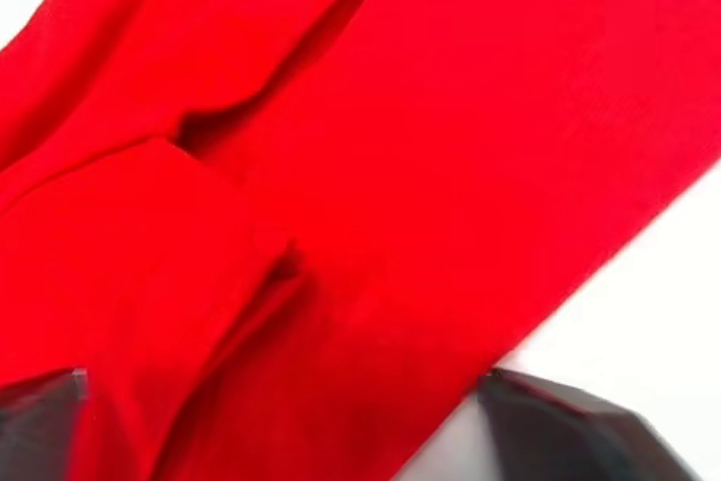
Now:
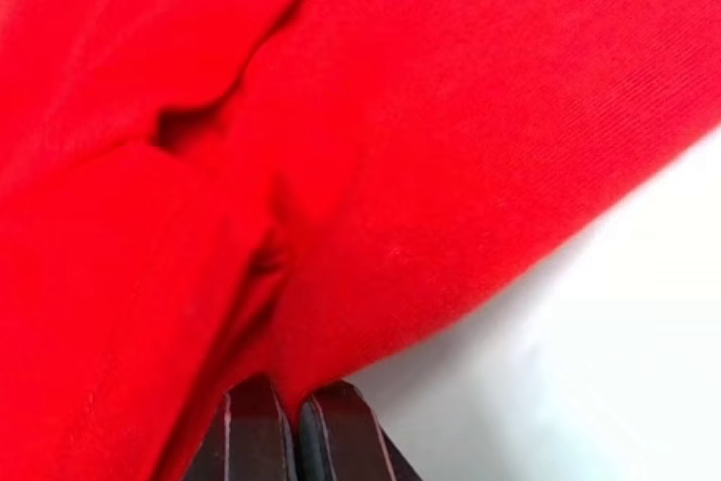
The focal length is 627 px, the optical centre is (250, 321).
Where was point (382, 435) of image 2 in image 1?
on the gripper
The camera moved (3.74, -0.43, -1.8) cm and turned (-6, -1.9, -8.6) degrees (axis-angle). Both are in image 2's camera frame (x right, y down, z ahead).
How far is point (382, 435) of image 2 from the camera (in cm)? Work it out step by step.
In image 1: it moves with the camera, so can't triangulate
Depth by eye ~ 7.2 cm
